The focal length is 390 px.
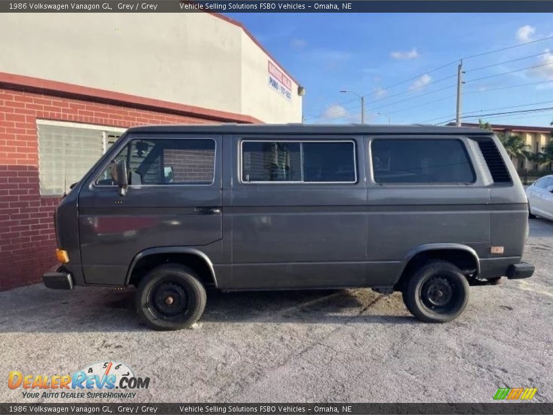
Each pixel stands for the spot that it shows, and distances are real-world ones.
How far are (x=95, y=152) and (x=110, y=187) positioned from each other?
9.71ft

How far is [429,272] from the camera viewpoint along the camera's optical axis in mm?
4316

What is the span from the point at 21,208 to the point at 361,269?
4.84 meters

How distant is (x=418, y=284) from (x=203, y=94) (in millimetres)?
5782

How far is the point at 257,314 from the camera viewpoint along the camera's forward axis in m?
4.66

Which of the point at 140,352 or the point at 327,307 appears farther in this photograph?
the point at 327,307

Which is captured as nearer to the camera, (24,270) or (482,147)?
(482,147)

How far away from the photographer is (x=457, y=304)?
440cm

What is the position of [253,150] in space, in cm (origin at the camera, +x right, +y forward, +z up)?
(-25, 419, 61)

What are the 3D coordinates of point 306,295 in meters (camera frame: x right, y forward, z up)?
(0.40, 5.31, -1.19)

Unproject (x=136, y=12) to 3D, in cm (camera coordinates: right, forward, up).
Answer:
(-243, 680, 339)

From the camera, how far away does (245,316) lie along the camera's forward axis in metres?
4.61

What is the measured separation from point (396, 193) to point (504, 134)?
46234 mm

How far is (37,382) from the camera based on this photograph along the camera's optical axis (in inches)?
127

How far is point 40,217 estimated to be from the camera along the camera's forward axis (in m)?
5.84

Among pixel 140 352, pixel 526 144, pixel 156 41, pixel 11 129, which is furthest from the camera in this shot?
pixel 526 144

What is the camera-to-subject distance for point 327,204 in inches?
162

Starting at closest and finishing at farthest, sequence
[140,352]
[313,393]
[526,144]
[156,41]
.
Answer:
[313,393] → [140,352] → [156,41] → [526,144]

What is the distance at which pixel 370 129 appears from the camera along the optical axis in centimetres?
430

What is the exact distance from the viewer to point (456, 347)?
3.83 meters

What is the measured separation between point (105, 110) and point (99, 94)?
303mm

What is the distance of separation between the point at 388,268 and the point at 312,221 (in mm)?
994

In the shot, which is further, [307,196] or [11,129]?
[11,129]
